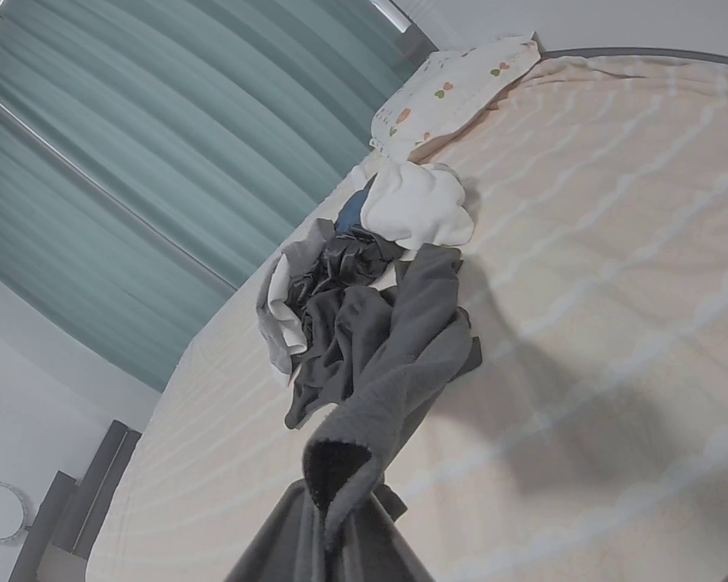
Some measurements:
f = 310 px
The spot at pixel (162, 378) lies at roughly 2.46 m from the camera.
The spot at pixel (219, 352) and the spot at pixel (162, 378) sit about 2.10 m from each other.
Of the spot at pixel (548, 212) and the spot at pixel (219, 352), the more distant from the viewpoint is the spot at pixel (219, 352).
